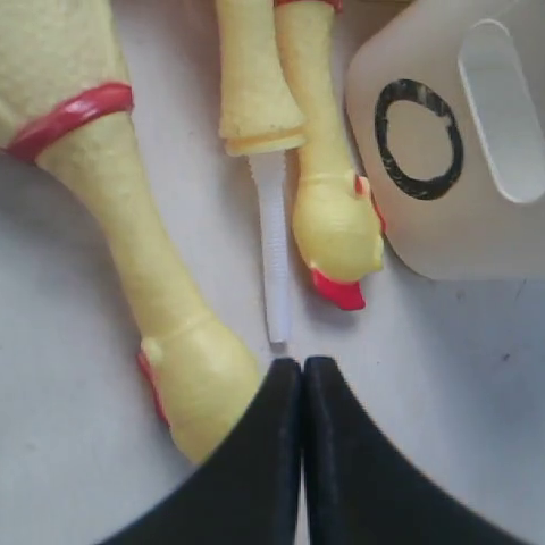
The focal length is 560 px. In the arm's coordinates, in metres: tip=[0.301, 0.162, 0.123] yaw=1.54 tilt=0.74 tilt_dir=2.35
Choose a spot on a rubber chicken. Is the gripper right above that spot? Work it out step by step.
Rubber chicken: pixel (35, 87)
Spot straight below the gripper: (114, 363)
Offset right in the picture ~ -0.045 m
Offset up in the picture ~ 0.093 m
Picture right, in the arm's axes = (cos(yaw), sin(yaw)) = (cos(1.54), sin(1.54)) = (0.031, 1.000)
Picture up, in the arm's axes = (-sin(yaw), cos(yaw)) = (-1.000, 0.031)
Move = offset right * picture right + offset up * picture up = -0.045 * (0.031, 1.000) + 0.093 * (-1.000, 0.031) = (-0.094, -0.042) m
Goal = tip + move = (0.301, 0.162) + (-0.094, -0.042) = (0.207, 0.120) m
Distance to move = sqrt((-0.094)**2 + (-0.042)**2) = 0.103 m
Lined up (within 0.02 m)? 0.103 >= 0.02, so no
